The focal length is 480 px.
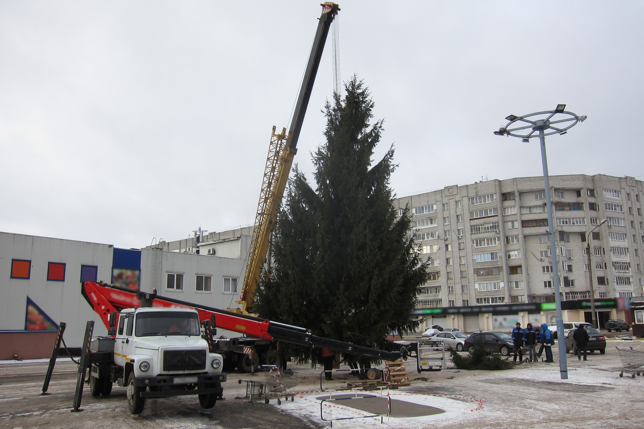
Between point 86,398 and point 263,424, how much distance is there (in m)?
6.42

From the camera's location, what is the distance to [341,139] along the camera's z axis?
18297 mm

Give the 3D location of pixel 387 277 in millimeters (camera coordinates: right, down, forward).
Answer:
(2225, 2165, 16406)

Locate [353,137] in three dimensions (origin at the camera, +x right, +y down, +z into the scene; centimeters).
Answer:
(124, -304, 1897)

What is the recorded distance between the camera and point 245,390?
1477 centimetres

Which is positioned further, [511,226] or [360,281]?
[511,226]

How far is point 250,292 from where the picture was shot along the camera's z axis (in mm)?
24641

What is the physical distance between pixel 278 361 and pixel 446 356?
13810 mm

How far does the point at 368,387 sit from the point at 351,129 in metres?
9.67

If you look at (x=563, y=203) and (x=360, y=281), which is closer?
(x=360, y=281)

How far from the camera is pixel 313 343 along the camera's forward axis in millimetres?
13562

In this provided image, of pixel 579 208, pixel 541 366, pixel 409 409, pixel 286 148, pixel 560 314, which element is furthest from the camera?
pixel 579 208

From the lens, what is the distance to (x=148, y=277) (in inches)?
1405

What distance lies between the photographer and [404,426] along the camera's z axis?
30.5ft

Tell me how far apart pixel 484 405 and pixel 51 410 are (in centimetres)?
1031

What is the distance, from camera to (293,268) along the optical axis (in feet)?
56.7

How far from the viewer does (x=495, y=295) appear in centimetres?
6994

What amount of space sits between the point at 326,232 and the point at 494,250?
58894 mm

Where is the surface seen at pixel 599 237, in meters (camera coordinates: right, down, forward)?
(40.25, 3.28, 69.69)

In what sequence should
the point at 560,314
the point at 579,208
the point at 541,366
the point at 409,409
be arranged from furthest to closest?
the point at 579,208 > the point at 541,366 > the point at 560,314 > the point at 409,409

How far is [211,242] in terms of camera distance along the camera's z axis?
162ft

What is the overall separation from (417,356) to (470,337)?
35.8ft

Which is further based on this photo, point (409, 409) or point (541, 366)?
point (541, 366)
